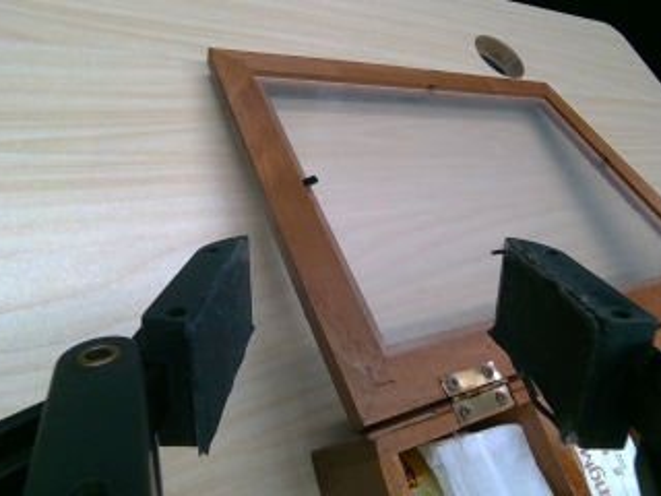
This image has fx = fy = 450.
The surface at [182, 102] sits 8.7 in from the camera.
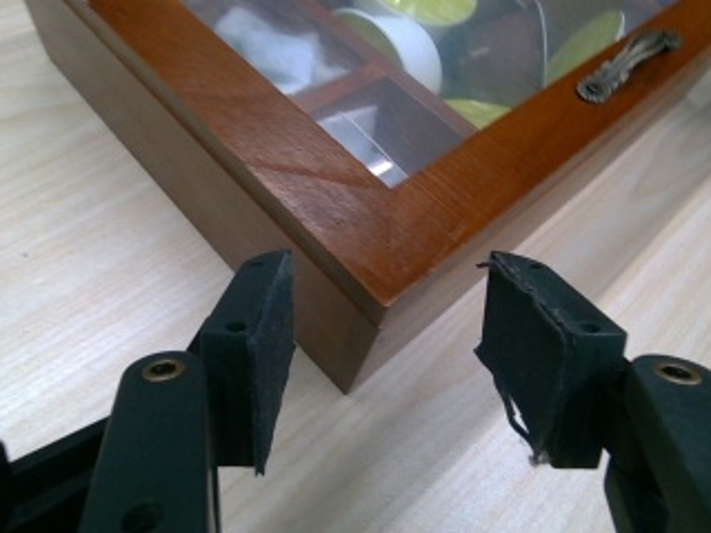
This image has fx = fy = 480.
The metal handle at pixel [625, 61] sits 6.0 in from the camera.
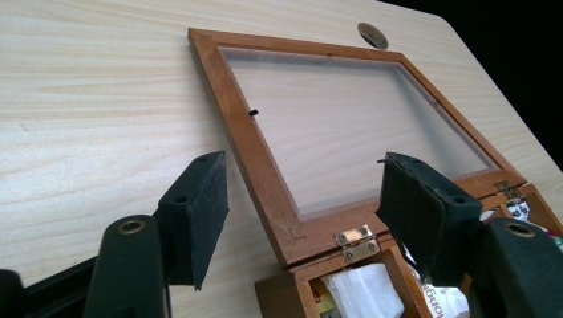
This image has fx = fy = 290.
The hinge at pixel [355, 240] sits 5.9 in from the camera.
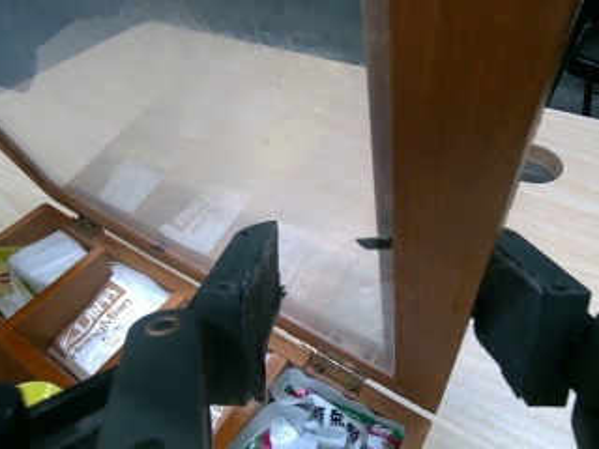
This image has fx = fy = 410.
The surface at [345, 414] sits 6.4 in from the camera.
